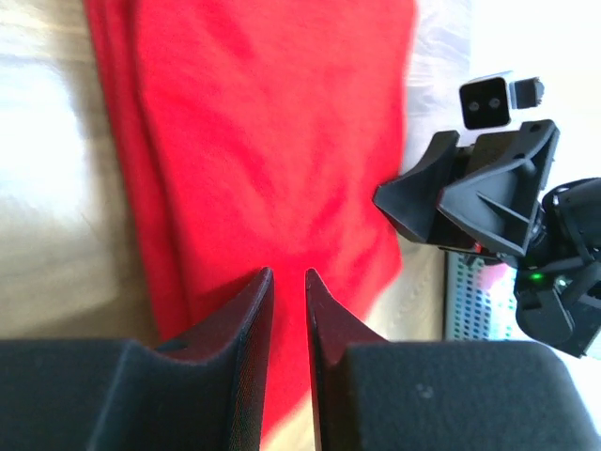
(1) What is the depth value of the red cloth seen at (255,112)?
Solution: 14.7 centimetres
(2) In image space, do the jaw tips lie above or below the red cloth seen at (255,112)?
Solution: below
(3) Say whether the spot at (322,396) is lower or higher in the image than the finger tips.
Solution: lower
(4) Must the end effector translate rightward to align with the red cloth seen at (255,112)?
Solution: nope
